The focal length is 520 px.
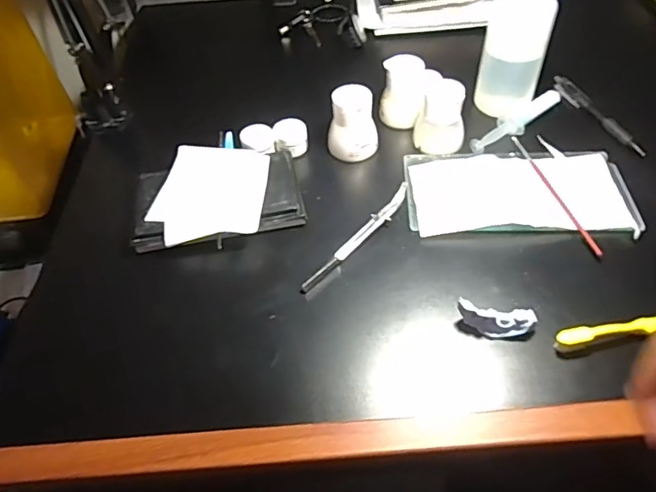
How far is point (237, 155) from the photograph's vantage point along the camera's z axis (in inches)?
19.97

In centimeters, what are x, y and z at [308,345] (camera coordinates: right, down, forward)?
(-1.5, 7.7, 40.1)

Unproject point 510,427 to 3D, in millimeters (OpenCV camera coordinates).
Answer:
(121, 120, 344)

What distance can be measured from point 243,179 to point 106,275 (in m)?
0.15

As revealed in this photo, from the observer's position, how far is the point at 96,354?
0.43 m

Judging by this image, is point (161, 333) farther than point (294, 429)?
Yes

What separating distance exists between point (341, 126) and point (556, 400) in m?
0.31

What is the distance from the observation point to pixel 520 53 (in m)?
0.52

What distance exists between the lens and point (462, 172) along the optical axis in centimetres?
49.8

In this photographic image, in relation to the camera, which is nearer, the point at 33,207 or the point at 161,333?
the point at 161,333

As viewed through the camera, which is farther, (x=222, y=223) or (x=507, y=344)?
(x=222, y=223)

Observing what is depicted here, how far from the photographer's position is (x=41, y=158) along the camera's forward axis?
67.7 centimetres

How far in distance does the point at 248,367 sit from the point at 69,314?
6.71 inches

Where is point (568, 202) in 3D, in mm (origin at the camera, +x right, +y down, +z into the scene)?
(217, -39, 468)

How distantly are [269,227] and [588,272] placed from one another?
0.889ft

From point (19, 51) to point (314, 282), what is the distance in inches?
20.49

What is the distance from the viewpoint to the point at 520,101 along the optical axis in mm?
573

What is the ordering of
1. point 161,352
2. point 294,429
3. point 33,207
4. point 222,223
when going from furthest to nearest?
point 33,207
point 222,223
point 161,352
point 294,429

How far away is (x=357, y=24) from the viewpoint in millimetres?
669

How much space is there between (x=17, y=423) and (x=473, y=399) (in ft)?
1.13

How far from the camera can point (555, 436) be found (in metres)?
0.33

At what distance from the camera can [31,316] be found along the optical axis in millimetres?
435

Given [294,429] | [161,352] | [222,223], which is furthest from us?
[222,223]
